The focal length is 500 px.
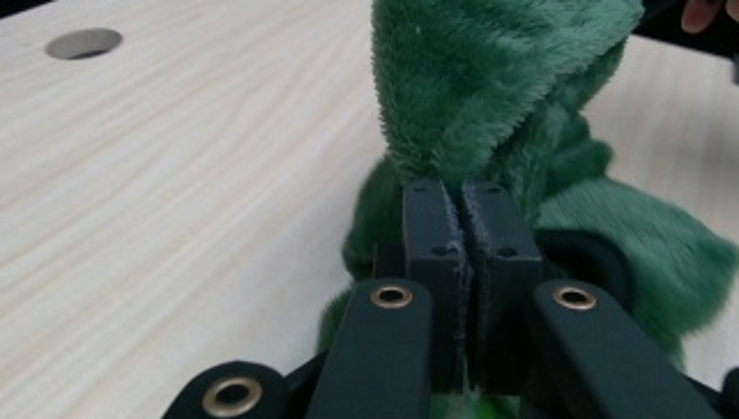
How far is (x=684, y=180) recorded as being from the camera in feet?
0.874

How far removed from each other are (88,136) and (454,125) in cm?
25.5

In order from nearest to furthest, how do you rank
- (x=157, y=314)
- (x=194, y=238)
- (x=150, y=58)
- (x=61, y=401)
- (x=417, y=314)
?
(x=417, y=314) → (x=61, y=401) → (x=157, y=314) → (x=194, y=238) → (x=150, y=58)

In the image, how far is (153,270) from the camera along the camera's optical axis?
0.226 metres

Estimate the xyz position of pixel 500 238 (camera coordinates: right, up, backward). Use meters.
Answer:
(0.021, -0.005, -0.080)

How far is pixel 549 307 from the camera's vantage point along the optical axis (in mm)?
68

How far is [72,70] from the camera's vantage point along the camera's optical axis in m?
0.346

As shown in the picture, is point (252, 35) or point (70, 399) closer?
point (70, 399)

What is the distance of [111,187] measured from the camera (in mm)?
263

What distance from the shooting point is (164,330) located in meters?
0.204

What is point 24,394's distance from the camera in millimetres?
188

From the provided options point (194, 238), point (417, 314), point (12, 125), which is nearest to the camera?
point (417, 314)

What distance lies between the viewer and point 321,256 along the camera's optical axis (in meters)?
0.230

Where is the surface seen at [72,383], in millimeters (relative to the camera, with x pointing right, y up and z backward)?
(-106, -62, -190)

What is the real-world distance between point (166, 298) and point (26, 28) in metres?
0.302

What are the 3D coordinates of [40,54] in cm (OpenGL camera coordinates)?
(-23.0, 10.9, -36.1)

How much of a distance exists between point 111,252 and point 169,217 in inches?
1.13

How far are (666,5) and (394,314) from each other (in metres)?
0.180

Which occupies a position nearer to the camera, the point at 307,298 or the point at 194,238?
the point at 307,298

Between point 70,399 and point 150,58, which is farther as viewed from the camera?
point 150,58

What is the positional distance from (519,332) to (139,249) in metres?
0.201

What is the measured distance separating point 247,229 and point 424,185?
156 mm

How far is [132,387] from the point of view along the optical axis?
0.188 meters
